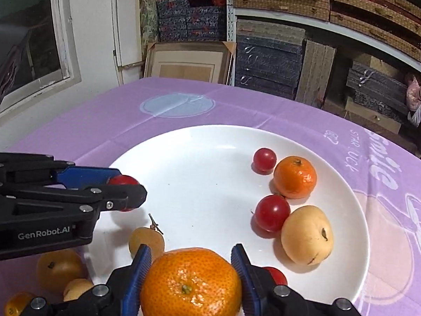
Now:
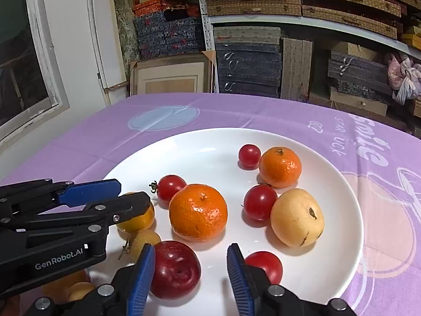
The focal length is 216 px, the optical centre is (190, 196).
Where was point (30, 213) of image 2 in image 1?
moved
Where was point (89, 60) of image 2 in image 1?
[106, 36]
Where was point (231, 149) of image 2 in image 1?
[246, 150]
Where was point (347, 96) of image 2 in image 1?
[362, 108]
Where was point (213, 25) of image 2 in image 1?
[237, 16]
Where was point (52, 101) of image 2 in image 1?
[64, 73]
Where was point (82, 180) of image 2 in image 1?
[84, 163]
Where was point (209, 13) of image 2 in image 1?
[235, 4]
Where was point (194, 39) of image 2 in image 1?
[216, 28]
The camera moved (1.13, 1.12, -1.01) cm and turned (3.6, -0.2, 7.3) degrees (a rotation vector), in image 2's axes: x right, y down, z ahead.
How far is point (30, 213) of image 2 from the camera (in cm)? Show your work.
Match in image 1: it moved, so can't triangulate
Estimated depth ≈ 13.7 cm
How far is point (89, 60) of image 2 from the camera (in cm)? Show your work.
Match in image 1: (106, 36)
Lens distortion: too large to triangulate
Estimated depth ≈ 112.6 cm
